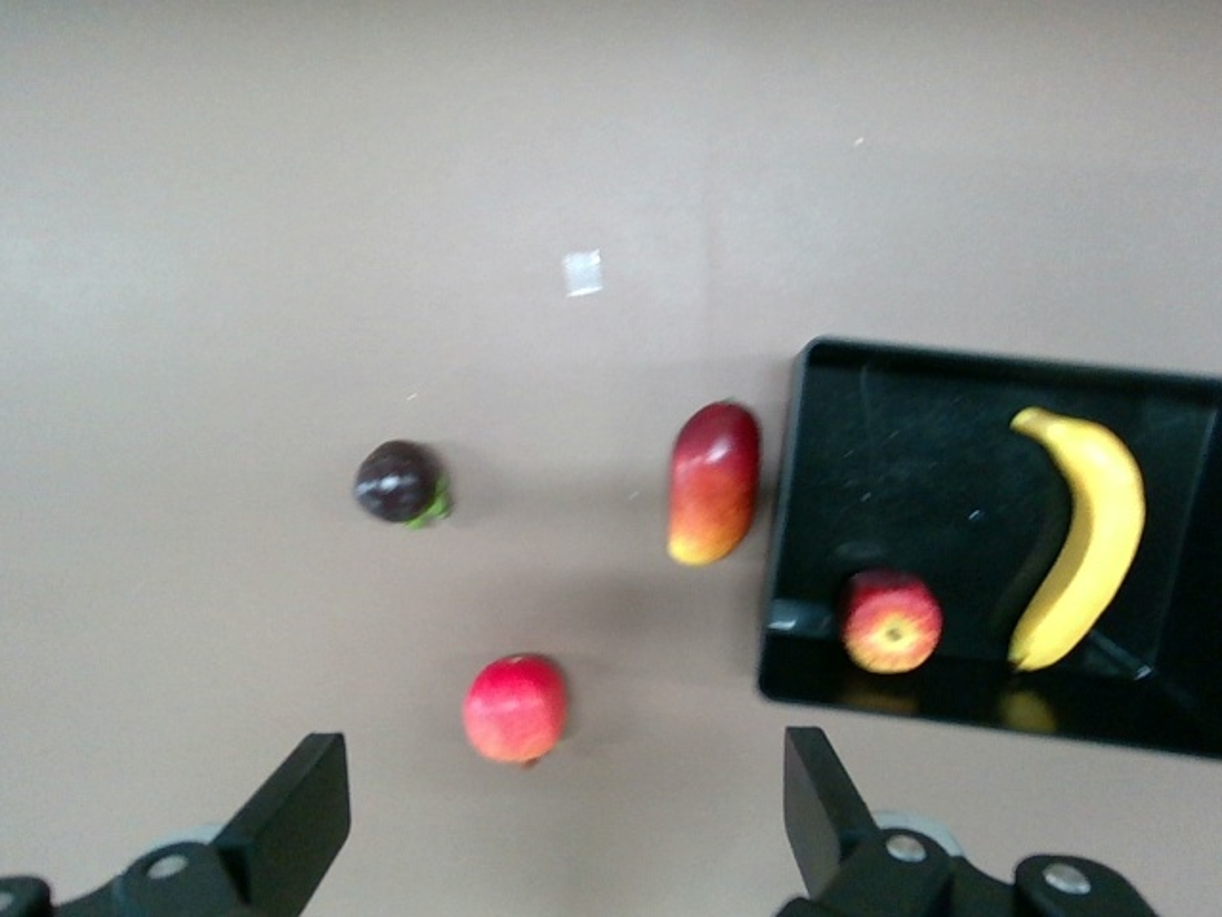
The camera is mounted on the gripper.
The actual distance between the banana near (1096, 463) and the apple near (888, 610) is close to seventeen centimetres.
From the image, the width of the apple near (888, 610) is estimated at seven centimetres.
